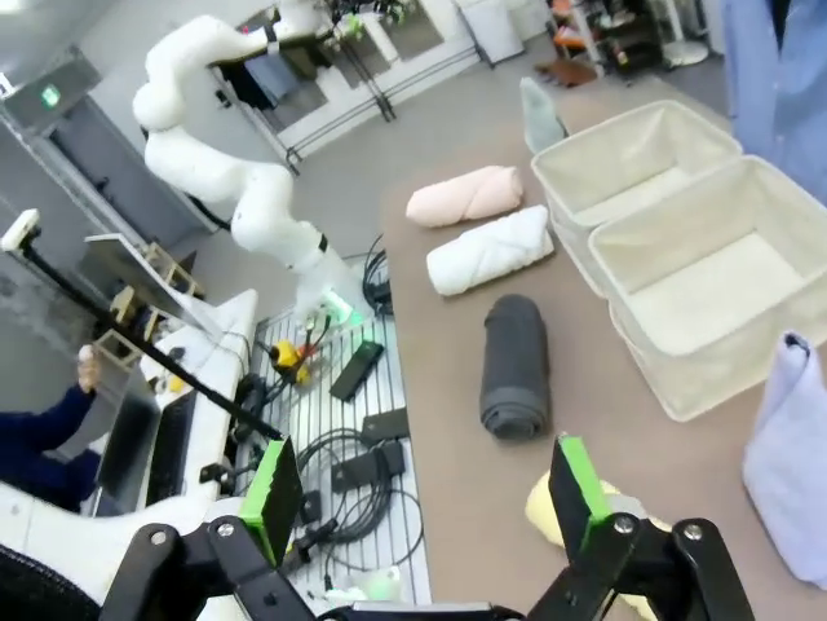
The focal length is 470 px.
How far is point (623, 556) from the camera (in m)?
0.084
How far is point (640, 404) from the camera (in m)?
0.525
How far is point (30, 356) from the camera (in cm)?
222.3
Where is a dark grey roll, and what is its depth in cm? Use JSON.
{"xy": [516, 366], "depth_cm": 56.2}
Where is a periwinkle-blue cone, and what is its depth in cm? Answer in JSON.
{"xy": [791, 453], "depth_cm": 30.1}
